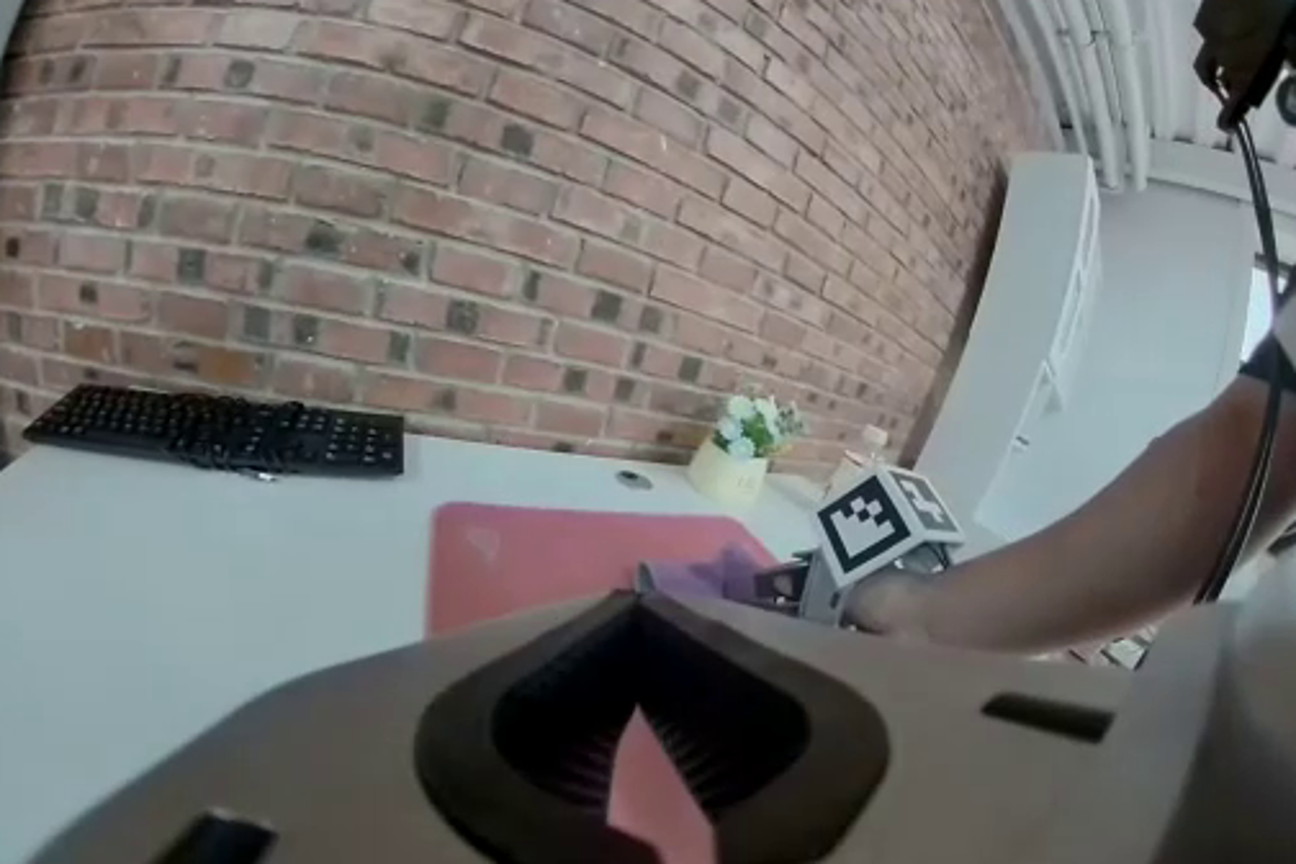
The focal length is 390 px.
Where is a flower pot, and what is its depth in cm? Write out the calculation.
Pixel: (729, 479)
Endpoints: (693, 463), (760, 489)
Size in pixels = √((760 − 693)² + (489 − 463)²) = 72 px
True size ≈ 11.8 cm
Depth = focal length × true size / size in pixels = 390 × 11.8 / 72 = 63.9 cm
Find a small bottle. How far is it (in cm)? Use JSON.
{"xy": [860, 456], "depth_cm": 60.9}
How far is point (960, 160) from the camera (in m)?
0.800
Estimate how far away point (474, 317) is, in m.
0.481
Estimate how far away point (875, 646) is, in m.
0.068
